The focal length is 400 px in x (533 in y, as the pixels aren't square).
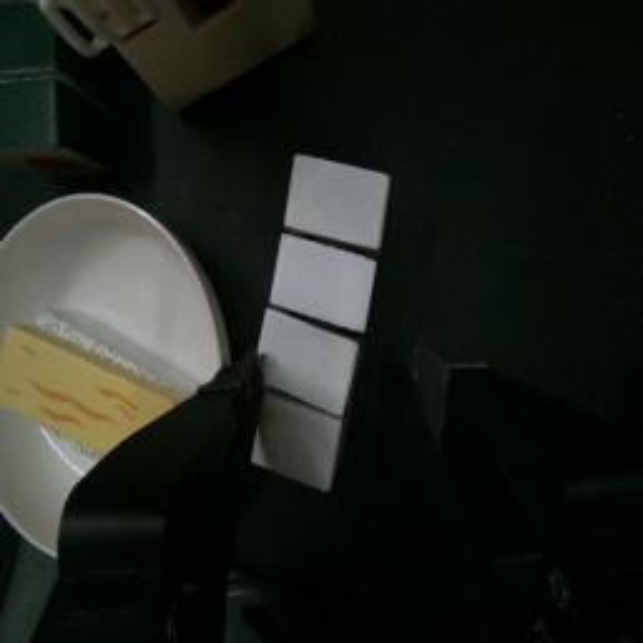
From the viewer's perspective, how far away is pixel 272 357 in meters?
0.142

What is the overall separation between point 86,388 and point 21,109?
8.1cm

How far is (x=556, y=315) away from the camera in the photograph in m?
0.170

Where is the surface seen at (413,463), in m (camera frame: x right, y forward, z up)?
(0.040, 0.178, -0.049)

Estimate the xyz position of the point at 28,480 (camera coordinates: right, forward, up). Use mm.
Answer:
(-119, 157, -49)

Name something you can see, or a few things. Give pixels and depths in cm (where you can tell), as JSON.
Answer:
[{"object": "white sushi roll", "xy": [327, 315]}, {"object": "white bowl", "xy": [76, 302], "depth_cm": 17.5}]

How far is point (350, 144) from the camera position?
18.1 centimetres

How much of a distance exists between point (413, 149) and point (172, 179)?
0.115 meters

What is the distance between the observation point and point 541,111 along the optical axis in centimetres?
17.1

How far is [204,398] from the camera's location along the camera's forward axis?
10.9cm

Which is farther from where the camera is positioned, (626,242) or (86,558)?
(626,242)

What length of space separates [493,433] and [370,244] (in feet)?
0.212

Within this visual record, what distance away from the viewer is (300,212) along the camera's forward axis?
142 mm

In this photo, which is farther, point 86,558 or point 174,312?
point 174,312

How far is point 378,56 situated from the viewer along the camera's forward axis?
0.593ft

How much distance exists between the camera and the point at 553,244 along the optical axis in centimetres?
17.0

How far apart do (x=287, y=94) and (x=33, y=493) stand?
0.166 meters
